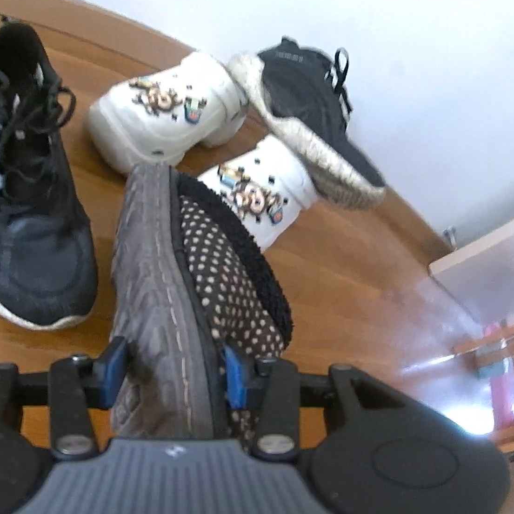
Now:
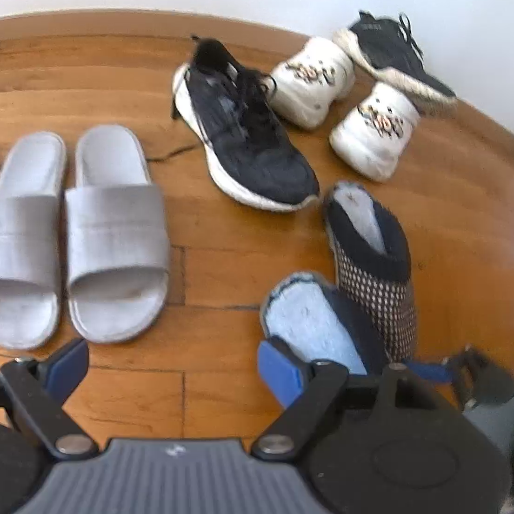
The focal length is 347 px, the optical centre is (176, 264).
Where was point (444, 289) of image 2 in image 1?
hidden
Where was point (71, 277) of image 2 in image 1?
out of view
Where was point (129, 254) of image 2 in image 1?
out of view
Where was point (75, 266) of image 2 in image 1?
out of view
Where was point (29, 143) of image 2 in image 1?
out of view
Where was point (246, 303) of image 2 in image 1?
out of view
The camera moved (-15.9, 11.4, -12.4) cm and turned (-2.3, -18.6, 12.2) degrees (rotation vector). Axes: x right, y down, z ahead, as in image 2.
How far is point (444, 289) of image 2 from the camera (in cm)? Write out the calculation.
Same point in image 1: hidden, so can't triangulate
Depth: about 37.3 cm
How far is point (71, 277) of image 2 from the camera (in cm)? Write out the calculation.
Same point in image 1: out of view, so can't triangulate
Depth: about 28.2 cm
